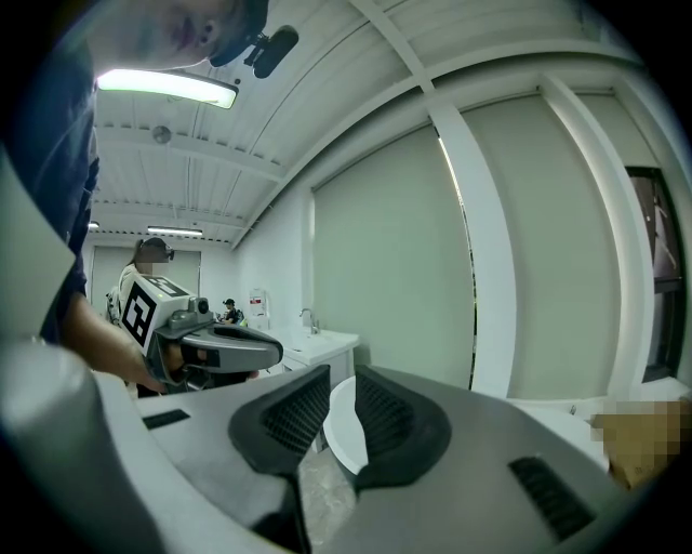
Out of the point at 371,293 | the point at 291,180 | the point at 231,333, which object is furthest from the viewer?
the point at 291,180

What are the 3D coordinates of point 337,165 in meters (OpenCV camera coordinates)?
(-0.093, -1.175, 1.461)

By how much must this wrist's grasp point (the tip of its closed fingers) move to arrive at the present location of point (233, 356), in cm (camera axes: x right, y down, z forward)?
(-9.9, 1.8, 2.0)

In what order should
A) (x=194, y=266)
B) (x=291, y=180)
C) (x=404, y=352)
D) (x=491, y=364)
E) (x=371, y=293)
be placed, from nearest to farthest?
(x=491, y=364), (x=404, y=352), (x=371, y=293), (x=291, y=180), (x=194, y=266)

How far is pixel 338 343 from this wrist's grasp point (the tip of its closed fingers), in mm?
1069

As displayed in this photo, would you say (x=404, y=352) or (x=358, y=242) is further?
(x=358, y=242)

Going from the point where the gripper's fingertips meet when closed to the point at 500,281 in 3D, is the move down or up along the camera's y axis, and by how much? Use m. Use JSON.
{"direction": "up", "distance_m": 0.047}

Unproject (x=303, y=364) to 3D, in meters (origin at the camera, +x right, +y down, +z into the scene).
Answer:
(-0.247, 0.472, 0.853)

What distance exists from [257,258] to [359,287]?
213.4 centimetres

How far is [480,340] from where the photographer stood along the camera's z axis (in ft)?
2.202

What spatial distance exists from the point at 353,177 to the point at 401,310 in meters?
1.279

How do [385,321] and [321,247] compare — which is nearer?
[385,321]

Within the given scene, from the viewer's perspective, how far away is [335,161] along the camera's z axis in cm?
142.0

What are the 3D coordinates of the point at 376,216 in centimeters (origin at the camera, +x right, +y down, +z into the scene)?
(24.0, -51.4, 126.0)

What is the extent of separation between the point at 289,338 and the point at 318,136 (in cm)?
188.3

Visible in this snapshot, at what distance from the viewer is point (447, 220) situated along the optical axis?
3.019 feet

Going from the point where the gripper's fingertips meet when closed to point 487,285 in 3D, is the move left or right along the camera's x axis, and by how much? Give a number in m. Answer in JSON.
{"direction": "right", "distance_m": 0.701}

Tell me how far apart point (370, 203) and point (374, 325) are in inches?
39.34

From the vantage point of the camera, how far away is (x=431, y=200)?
97.6 centimetres

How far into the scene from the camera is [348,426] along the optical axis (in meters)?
0.586

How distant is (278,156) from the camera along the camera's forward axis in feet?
5.013

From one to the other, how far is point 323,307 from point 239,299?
3037 millimetres

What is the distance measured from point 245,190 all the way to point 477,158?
8.893 feet

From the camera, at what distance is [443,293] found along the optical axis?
93.8 cm

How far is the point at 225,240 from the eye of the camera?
3.788 meters

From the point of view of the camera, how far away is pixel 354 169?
1418mm

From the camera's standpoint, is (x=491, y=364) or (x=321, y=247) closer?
(x=491, y=364)
